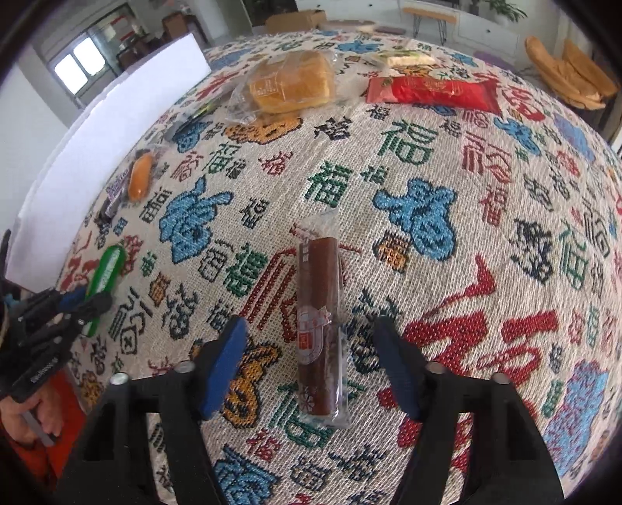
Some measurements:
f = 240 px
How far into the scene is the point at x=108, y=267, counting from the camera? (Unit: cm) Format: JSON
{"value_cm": 16.0}
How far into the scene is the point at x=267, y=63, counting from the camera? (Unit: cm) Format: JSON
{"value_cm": 18.0}
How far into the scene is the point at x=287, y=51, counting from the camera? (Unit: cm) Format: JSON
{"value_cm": 29.3}
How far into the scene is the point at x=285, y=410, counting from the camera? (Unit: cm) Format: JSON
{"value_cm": 10.9}
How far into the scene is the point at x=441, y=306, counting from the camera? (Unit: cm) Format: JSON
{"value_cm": 11.5}
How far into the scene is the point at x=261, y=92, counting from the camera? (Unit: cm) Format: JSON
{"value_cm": 16.1}
